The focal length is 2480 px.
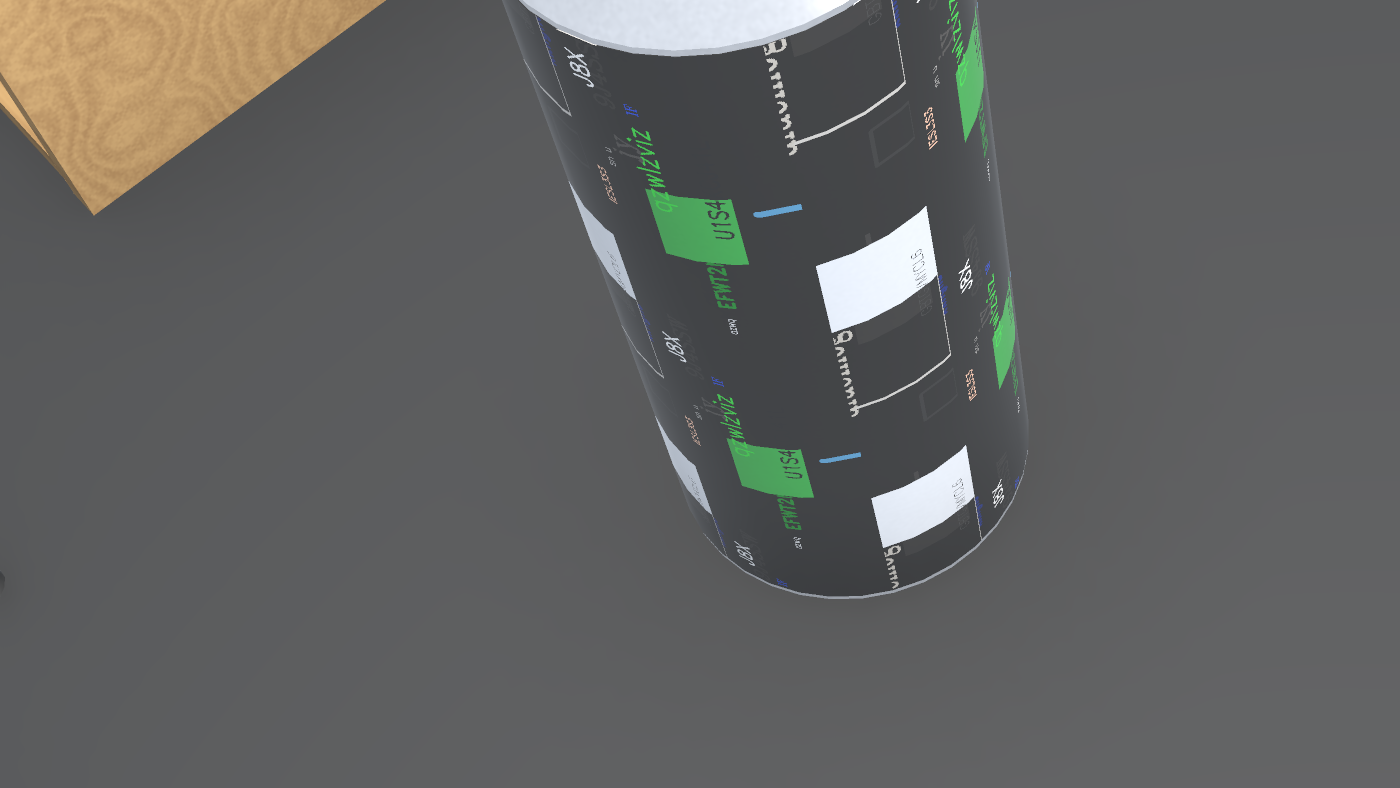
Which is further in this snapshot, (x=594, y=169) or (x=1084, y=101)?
(x=1084, y=101)

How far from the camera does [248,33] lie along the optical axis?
0.427m

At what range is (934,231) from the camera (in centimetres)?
29.7

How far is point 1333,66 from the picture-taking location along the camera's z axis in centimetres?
40.1

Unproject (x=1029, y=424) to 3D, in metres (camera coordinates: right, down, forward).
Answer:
(0.050, 0.005, 0.376)

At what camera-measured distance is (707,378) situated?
31.5 cm

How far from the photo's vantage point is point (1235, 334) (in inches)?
14.87

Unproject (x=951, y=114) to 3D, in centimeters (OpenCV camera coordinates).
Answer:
(2.9, -3.2, 28.5)

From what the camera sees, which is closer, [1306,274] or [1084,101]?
[1306,274]

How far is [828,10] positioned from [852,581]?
0.397 ft

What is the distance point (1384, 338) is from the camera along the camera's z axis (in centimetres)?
37.3

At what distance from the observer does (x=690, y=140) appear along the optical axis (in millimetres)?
269

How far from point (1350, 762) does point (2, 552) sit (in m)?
0.210

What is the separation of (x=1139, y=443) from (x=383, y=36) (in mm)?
157

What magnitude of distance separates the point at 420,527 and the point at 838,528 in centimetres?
7.6

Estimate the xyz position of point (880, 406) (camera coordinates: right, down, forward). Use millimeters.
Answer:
(23, 2, 318)

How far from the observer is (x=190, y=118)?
43.1cm

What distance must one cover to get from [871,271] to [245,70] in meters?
0.175

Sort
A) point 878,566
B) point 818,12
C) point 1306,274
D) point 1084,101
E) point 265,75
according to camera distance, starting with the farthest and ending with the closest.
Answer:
point 265,75 > point 1084,101 > point 1306,274 > point 878,566 > point 818,12

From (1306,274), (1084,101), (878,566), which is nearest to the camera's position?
(878,566)

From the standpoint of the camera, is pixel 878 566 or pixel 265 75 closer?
pixel 878 566

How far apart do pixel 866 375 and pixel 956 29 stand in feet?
0.170

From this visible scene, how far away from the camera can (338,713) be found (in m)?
0.371
